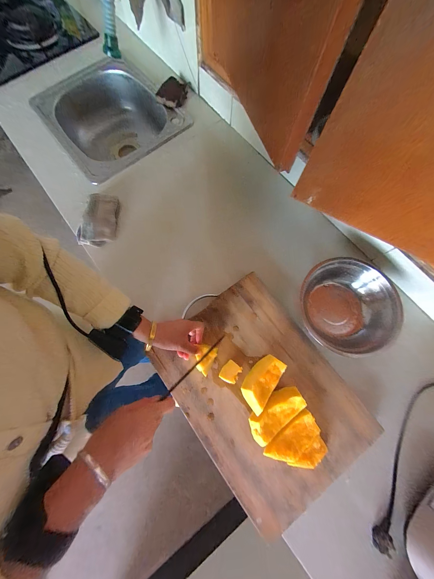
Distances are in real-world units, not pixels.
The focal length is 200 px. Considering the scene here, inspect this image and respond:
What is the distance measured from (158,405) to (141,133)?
1.096 metres

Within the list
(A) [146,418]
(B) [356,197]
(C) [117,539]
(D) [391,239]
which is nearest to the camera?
(A) [146,418]

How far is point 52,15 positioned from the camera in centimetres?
80.5

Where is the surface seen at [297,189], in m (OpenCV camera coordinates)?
(0.164, -0.206, 0.410)

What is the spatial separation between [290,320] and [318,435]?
0.239m

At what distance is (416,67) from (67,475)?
1.923 feet

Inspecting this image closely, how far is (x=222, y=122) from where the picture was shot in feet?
2.178

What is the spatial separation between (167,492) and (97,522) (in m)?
0.374

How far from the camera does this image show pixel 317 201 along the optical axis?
40.8 centimetres

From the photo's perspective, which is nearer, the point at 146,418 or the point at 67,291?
the point at 146,418

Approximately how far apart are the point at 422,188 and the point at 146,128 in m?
1.015

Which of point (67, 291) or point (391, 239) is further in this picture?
point (391, 239)

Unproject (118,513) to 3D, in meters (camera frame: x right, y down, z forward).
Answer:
(-0.528, 1.203, 1.073)

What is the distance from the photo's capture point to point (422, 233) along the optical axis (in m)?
0.356

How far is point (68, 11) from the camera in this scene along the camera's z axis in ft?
3.388

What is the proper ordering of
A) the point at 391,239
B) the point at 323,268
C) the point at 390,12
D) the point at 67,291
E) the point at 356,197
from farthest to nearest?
the point at 323,268 > the point at 391,239 > the point at 356,197 > the point at 67,291 > the point at 390,12

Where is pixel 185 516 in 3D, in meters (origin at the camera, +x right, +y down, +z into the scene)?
(-0.168, 1.224, 1.080)

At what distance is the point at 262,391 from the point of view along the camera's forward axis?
1.321 feet

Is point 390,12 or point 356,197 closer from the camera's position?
point 390,12

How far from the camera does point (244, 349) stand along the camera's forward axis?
0.465 meters

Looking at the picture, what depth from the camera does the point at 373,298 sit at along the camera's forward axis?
0.452 m

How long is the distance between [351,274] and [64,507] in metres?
0.636

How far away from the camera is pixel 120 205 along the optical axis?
585 mm
